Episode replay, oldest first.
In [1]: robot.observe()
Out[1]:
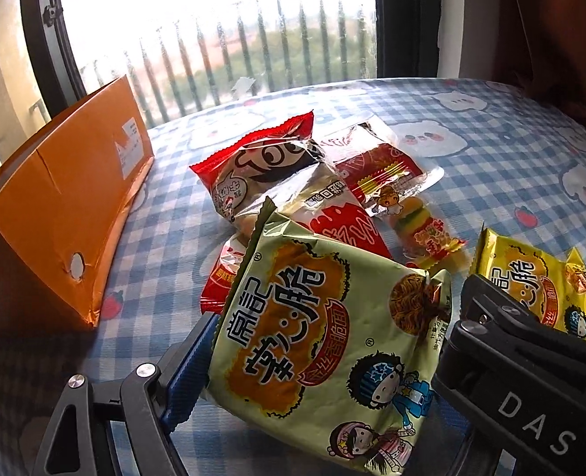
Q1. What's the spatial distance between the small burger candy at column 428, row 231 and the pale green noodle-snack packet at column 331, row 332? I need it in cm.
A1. The distance is about 9.2 centimeters.

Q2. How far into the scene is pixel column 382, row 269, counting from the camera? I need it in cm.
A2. Around 9.6 centimeters.

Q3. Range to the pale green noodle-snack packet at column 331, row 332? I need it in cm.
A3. Approximately 9.1 centimeters.

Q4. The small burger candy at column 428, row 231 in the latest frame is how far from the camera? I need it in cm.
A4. Its depth is about 14.4 centimeters.

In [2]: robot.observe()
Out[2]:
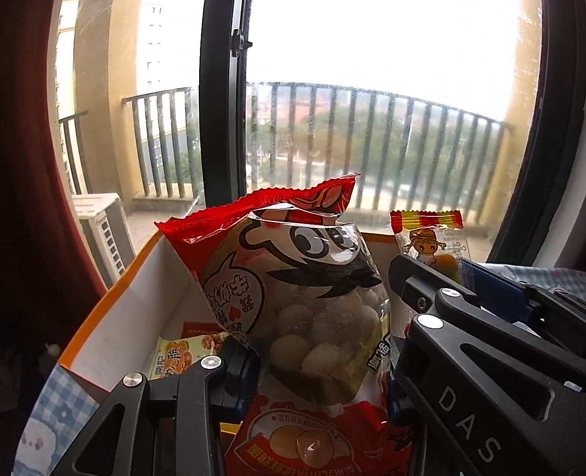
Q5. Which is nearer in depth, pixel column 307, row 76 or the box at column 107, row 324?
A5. The box at column 107, row 324 is closer.

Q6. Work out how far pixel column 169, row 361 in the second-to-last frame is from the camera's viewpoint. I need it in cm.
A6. It's roughly 7.8 centimeters from the lens.

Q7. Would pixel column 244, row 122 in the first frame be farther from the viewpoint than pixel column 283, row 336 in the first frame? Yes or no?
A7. yes

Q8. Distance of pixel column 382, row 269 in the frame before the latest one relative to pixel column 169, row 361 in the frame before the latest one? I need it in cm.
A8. Somewhere around 8.2 centimeters.

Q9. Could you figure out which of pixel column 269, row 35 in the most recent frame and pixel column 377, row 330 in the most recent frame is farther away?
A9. The more distant is pixel column 269, row 35 in the most recent frame.

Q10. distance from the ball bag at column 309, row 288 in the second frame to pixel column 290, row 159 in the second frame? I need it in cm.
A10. Somewhere around 56.4 centimeters.

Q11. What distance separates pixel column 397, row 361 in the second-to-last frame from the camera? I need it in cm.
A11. It's roughly 8.3 centimeters from the lens.

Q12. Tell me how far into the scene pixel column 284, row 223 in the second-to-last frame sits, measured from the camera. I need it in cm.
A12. Looks like 11.3 centimeters.

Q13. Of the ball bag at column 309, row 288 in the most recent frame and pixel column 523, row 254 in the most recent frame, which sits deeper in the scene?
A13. Pixel column 523, row 254 in the most recent frame is deeper.

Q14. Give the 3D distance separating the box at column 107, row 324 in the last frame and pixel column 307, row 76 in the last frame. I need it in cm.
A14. Approximately 55.7 centimeters.

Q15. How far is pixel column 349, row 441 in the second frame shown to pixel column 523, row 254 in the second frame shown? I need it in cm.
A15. Looks like 78.9 centimeters.

